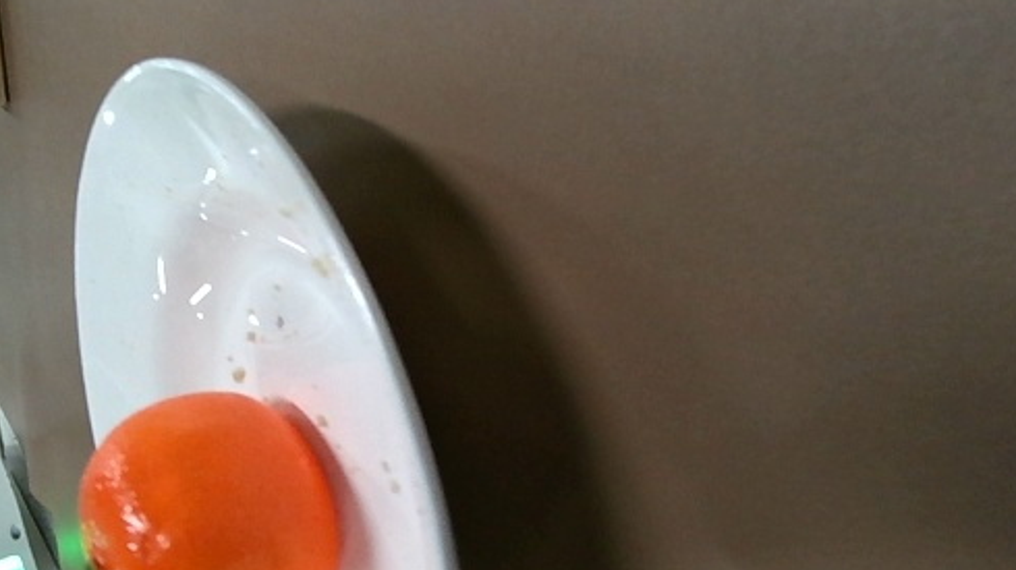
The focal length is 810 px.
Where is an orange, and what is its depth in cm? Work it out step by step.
Location: (206, 498)
Edge pixels: (90, 555), (332, 503)
Apparent size = √((332 − 90)² + (555 − 503)²) = 248 px
True size ≈ 6.0 cm
Distance = focal length × true size ÷ apparent size = 810 × 6.0 ÷ 248 = 19.6 cm
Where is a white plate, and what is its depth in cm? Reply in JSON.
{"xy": [220, 280], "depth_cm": 23.7}
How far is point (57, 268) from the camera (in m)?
0.43
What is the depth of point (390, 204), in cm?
18.4
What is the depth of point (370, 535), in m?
0.20
